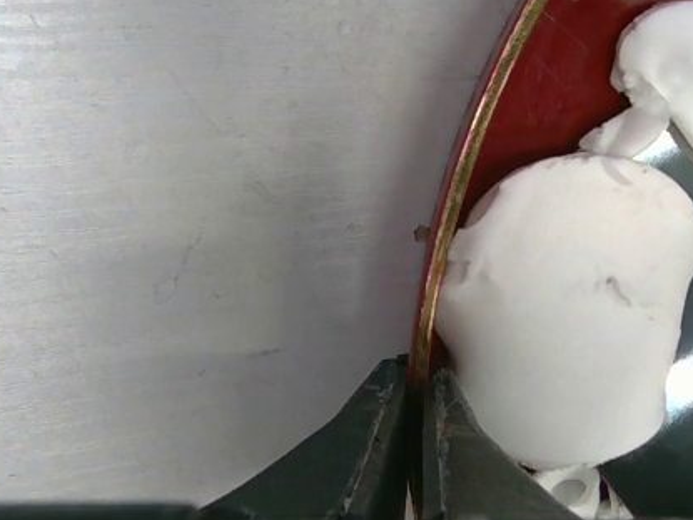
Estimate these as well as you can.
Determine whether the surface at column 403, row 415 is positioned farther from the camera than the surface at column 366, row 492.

Yes

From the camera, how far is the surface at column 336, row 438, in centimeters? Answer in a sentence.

From where the picture was taken, the surface at column 336, row 438 is about 10 centimeters away.

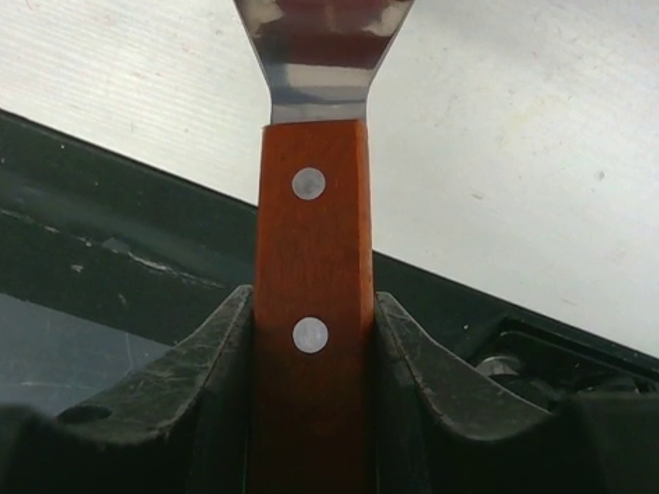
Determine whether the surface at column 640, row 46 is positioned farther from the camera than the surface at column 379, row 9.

Yes

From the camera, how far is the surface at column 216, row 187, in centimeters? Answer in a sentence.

From where the picture was taken, the surface at column 216, row 187 is about 30 centimeters away.

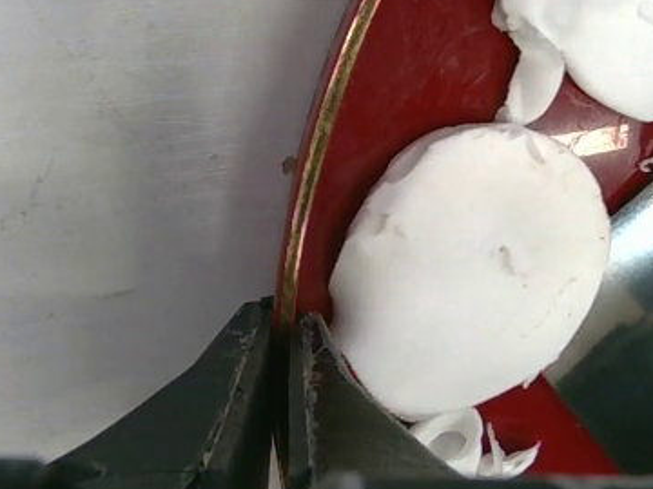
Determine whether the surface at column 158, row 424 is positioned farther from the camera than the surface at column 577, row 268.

No

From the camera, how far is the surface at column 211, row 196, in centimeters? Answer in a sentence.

From where the picture was taken, the surface at column 211, row 196 is about 14 centimeters away.

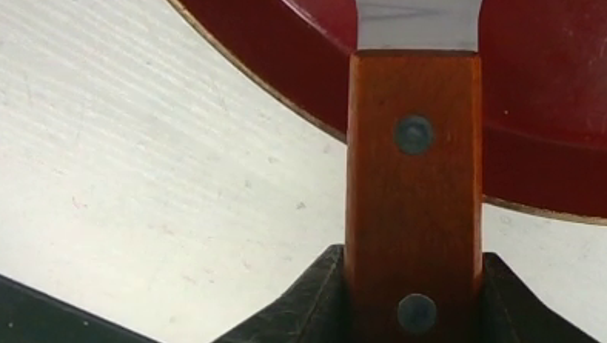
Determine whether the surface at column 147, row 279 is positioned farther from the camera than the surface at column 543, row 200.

Yes

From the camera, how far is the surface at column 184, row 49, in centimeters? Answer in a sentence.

From where the picture was taken, the surface at column 184, row 49 is about 21 centimeters away.

